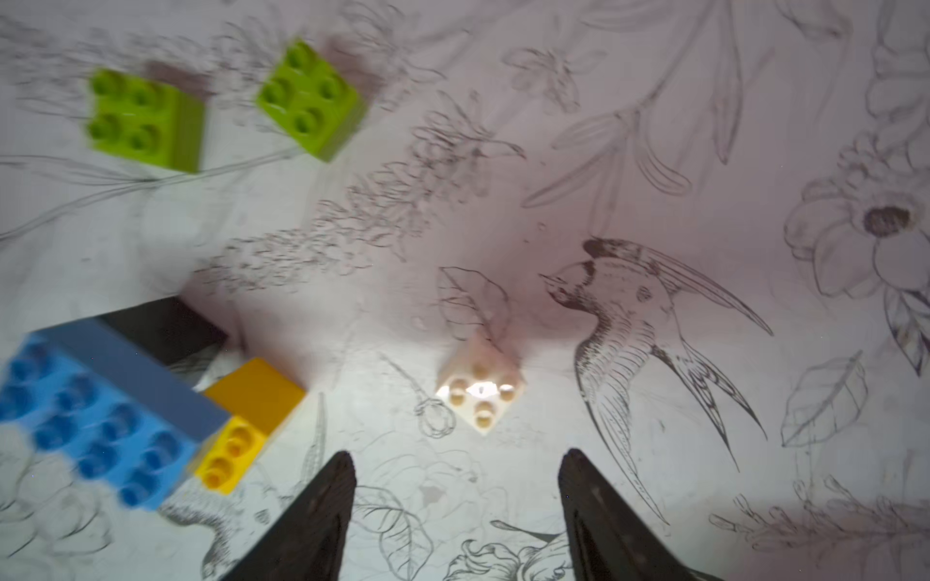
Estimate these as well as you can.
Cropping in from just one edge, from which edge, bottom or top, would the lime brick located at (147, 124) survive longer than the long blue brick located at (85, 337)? bottom
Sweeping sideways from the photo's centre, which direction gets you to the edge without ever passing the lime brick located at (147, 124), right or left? right
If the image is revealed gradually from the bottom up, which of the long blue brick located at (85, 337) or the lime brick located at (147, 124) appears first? the long blue brick
